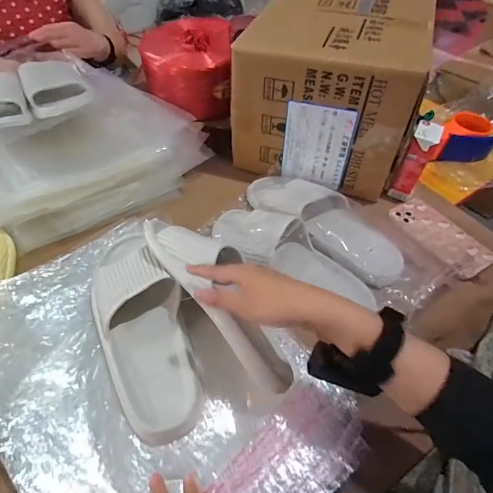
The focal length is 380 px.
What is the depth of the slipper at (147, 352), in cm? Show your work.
Opposite edges: (121, 241), (172, 441)
Physical span across the line of sight ≈ 27.0 cm
Apparent span = √((172 − 121)² + (441 − 241)²) = 206 px
Depth = focal length × physical span / apparent span = 380 × 27.0 / 206 = 49.8 cm
